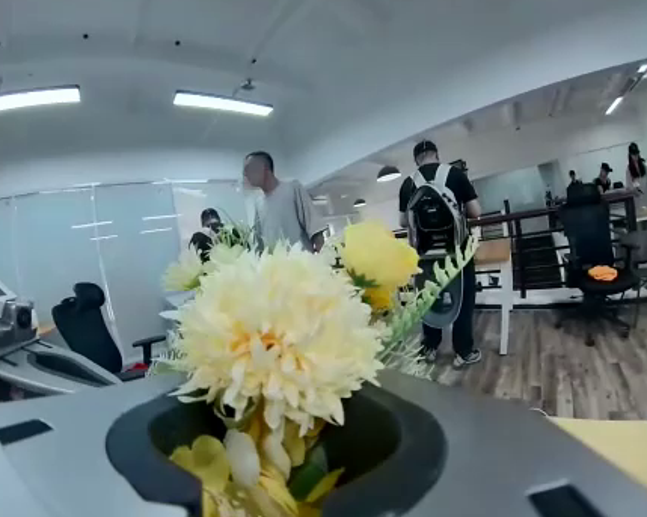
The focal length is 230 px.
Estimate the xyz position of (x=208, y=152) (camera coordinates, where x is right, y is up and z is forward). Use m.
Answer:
(-1.896, 1.820, 3.331)

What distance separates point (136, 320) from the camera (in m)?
2.401

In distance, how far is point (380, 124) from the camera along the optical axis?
3.087m

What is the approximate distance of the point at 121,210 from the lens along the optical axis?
2.343 metres

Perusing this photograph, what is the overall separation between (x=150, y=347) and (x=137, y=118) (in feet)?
11.436

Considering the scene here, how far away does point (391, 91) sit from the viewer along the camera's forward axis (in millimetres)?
2851

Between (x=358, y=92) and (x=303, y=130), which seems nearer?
(x=358, y=92)

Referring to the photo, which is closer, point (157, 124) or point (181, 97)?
point (181, 97)

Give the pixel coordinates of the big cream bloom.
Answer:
(272,335)

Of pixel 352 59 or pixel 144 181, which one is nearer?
pixel 144 181

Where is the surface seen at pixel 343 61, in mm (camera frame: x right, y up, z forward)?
(476, 3229, 3101)

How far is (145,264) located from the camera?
2562 mm

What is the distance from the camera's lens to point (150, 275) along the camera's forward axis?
2.594m

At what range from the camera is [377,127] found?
3133 millimetres

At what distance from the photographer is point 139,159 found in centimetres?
252.0

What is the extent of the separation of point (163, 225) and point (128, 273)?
0.864m

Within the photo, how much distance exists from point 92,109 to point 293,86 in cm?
323.6

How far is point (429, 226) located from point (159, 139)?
382.9cm
